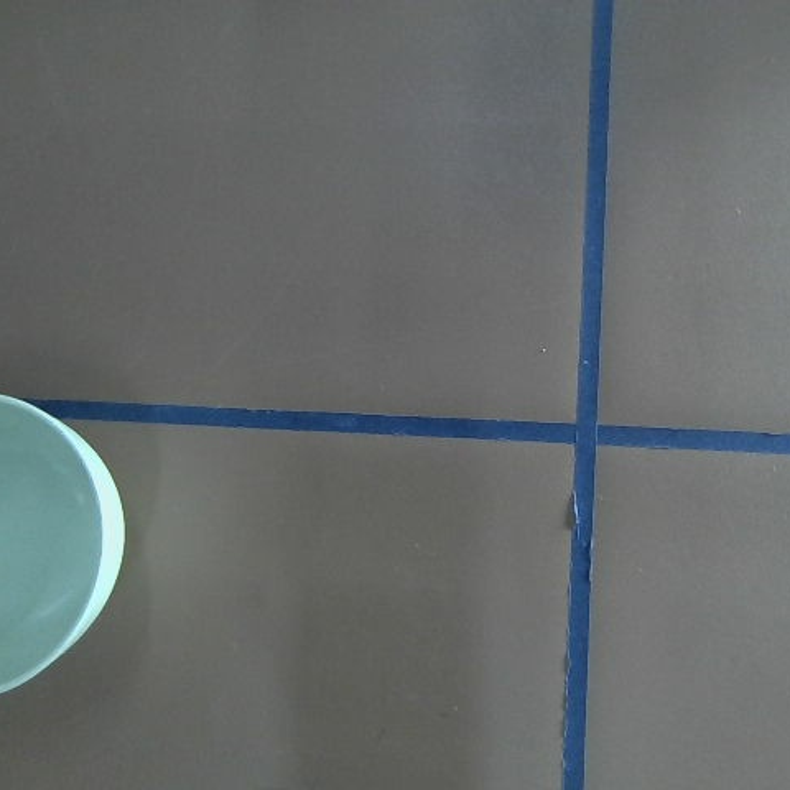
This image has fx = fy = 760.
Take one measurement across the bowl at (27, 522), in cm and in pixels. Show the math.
Actual size ~ 12.2 cm
Edge pixels: (27, 404), (27, 680)
Size in pixels = 680 - 404 = 276 px
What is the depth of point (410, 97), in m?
0.404
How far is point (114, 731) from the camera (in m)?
0.379
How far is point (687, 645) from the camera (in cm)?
36.2
